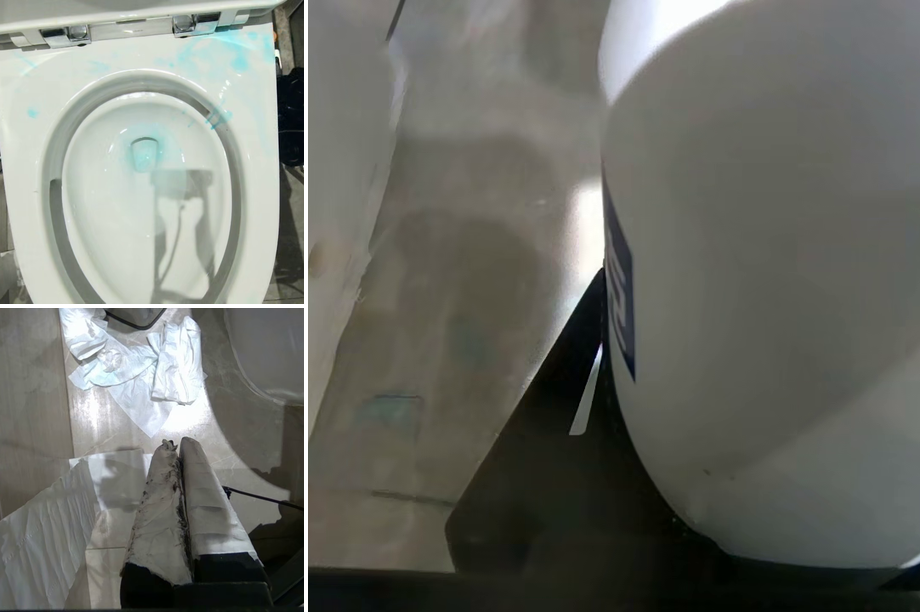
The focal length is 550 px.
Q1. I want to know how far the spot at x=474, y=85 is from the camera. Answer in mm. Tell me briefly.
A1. From the viewpoint of this photo, the spot at x=474, y=85 is 363 mm away.

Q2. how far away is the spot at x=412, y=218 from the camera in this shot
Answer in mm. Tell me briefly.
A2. The spot at x=412, y=218 sits 332 mm from the camera.

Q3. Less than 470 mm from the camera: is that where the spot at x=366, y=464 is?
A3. yes

